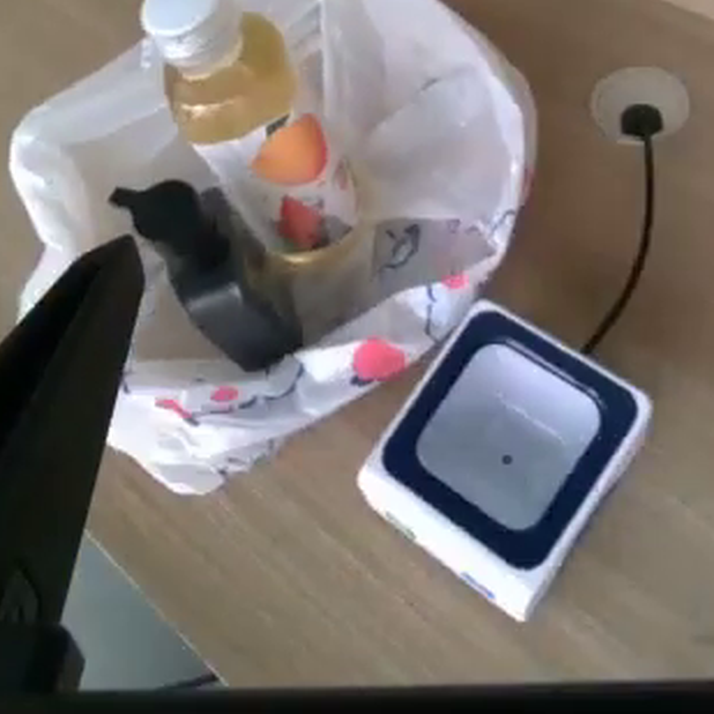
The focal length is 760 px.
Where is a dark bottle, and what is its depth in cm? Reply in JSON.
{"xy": [234, 301], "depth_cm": 34.8}
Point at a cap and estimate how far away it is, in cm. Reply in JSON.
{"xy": [188, 10], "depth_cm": 31.3}
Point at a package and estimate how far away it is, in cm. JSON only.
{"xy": [426, 102], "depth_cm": 45.2}
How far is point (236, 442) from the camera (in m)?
0.38
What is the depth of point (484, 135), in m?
0.41
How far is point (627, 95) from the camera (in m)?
0.47
